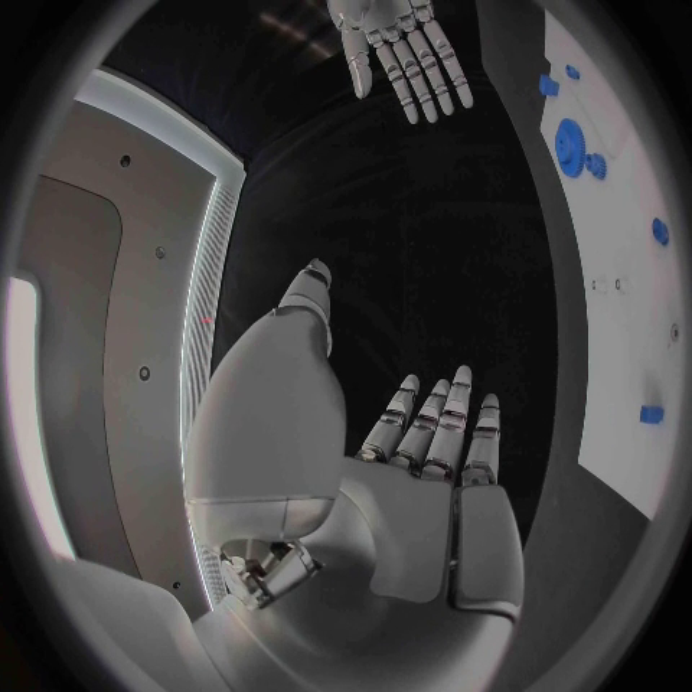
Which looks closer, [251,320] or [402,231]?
[402,231]

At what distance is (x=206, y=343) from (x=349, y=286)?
107.0 cm

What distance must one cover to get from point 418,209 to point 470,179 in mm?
187

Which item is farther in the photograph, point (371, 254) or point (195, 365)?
point (195, 365)

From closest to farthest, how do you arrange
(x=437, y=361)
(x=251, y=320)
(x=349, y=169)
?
(x=437, y=361) < (x=349, y=169) < (x=251, y=320)

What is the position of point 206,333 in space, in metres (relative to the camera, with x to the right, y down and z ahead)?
(-0.942, -0.076, 1.097)

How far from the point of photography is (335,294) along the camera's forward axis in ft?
2.11

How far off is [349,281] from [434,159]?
1.454ft

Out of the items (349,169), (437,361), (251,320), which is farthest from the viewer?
(251,320)

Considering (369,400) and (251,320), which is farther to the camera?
(251,320)

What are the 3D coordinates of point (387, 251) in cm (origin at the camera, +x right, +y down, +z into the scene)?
(11.4, -23.4, 56.0)

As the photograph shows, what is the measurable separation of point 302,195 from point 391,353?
2.238 ft

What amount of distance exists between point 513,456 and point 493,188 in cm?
58.8

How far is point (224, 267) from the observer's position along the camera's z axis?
1.10m

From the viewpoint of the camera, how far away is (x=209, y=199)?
103.8 cm

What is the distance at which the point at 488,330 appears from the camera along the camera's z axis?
415mm

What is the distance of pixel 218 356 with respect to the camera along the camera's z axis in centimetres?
104.1

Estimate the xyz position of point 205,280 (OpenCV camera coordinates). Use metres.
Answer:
(-0.950, -0.359, 1.063)

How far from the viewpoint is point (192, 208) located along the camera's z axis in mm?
974

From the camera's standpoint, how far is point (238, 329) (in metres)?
0.93

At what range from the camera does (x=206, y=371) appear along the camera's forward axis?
3.619ft

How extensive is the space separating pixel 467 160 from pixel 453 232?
22.7 centimetres

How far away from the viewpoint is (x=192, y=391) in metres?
1.04
